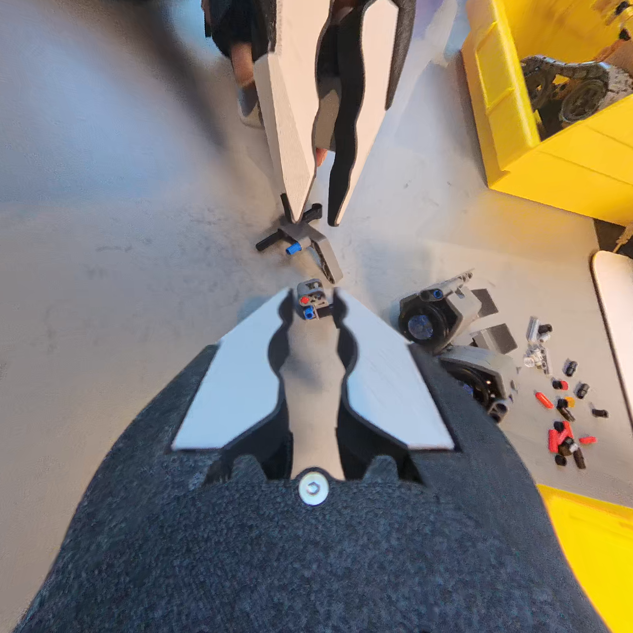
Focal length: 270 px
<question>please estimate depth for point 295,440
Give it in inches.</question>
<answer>5.9 inches</answer>
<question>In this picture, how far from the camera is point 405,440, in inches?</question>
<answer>2.5 inches</answer>
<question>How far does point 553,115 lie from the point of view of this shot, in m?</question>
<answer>0.277 meters</answer>
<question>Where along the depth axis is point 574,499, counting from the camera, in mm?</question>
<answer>128 millimeters</answer>
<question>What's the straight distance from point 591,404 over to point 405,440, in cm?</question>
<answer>29.1 centimeters</answer>
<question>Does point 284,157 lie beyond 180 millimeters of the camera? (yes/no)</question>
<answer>no</answer>
